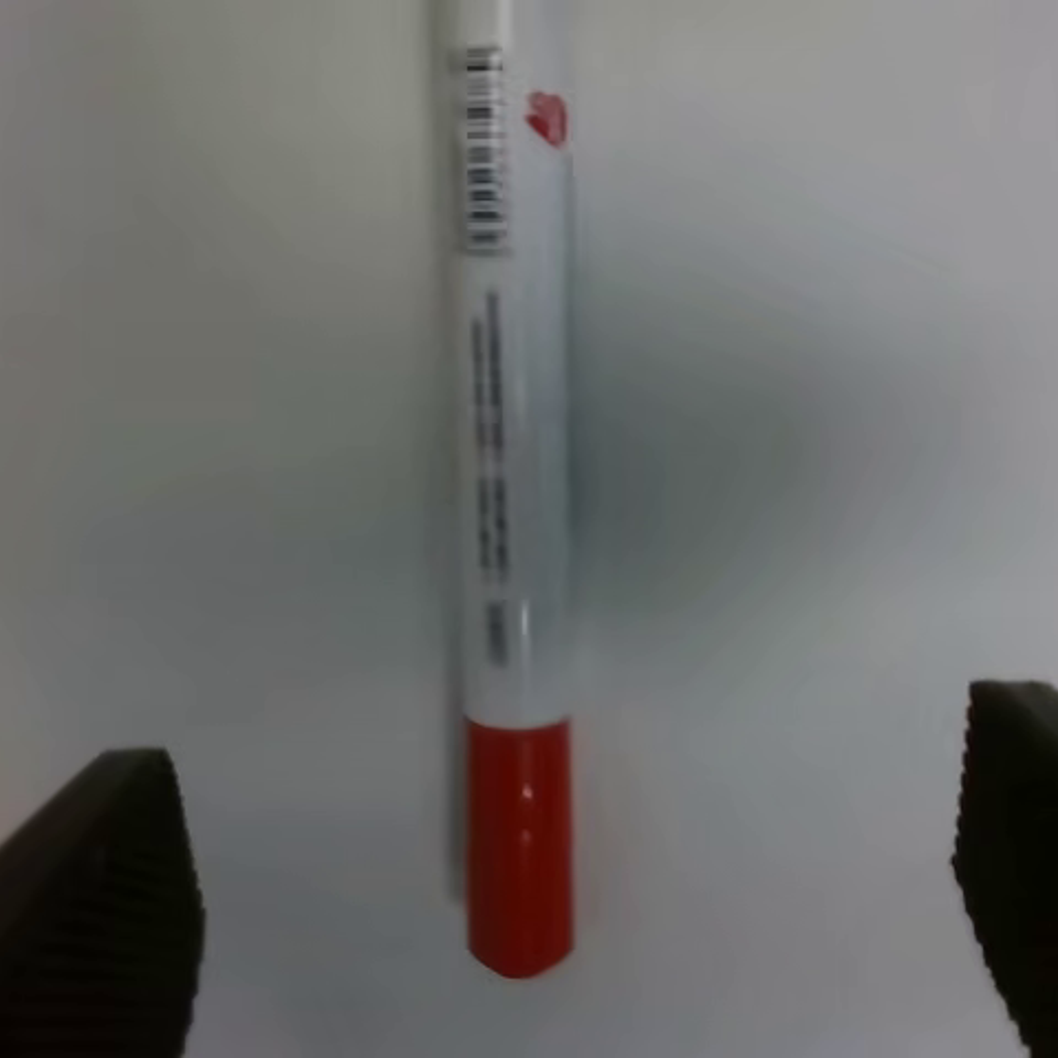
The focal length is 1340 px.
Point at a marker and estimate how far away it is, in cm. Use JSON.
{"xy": [505, 60], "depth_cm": 16.3}
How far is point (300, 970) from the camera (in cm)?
21.2
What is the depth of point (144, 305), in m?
0.196
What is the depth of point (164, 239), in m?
0.193
